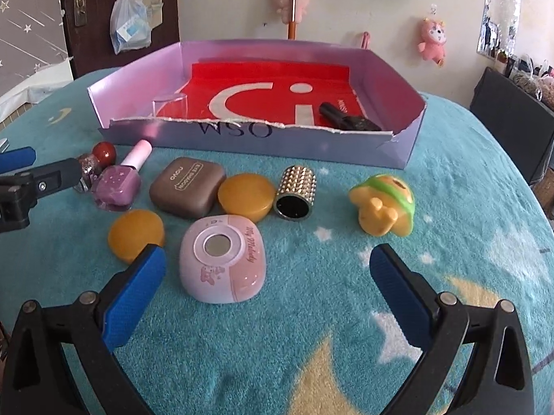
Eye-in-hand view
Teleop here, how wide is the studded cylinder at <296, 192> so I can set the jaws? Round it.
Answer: 2 cm
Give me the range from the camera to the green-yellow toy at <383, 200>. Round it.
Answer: 13 cm
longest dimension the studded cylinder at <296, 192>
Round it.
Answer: 4 cm
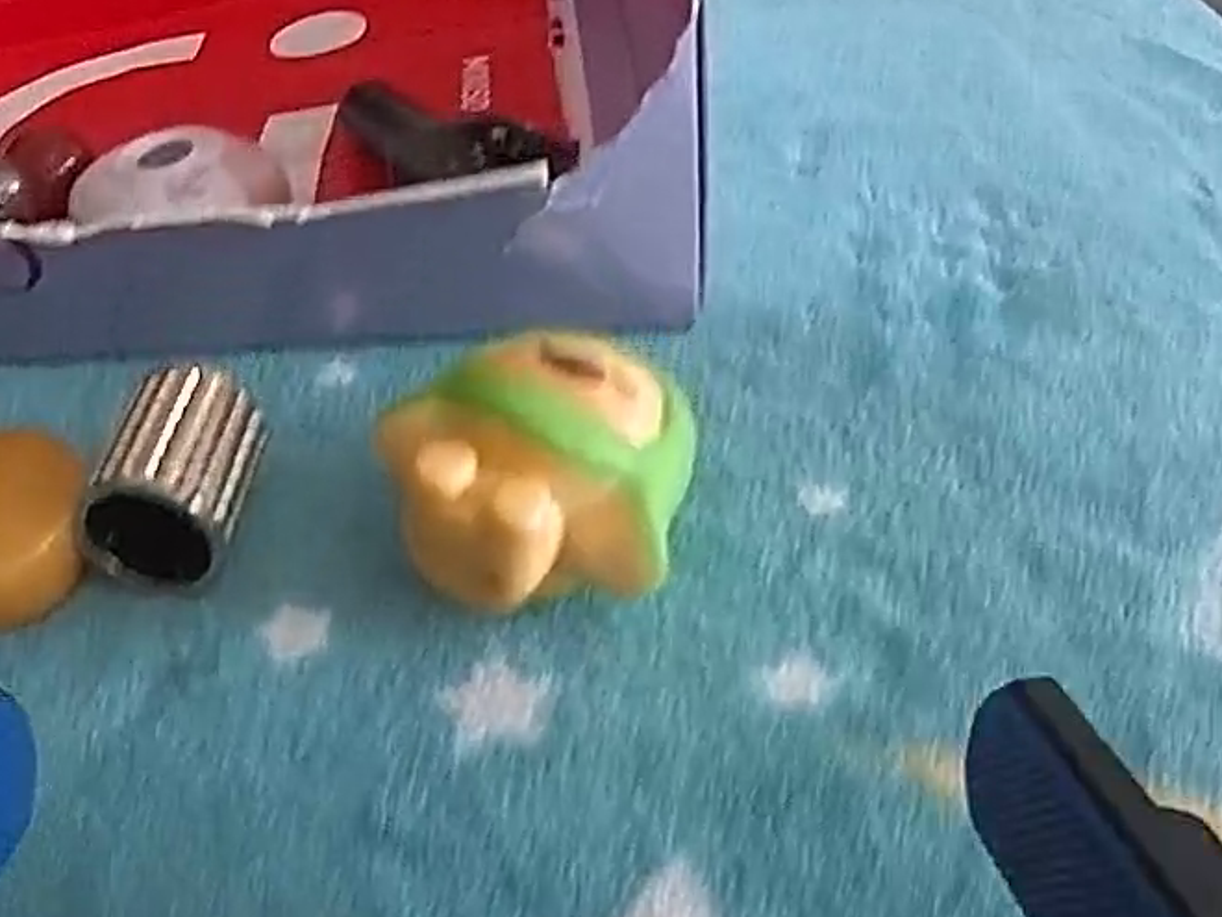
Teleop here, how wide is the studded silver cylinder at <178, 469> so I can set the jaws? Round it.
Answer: 2 cm
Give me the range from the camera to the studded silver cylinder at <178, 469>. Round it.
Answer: 17 cm
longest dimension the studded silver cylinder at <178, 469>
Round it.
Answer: 4 cm
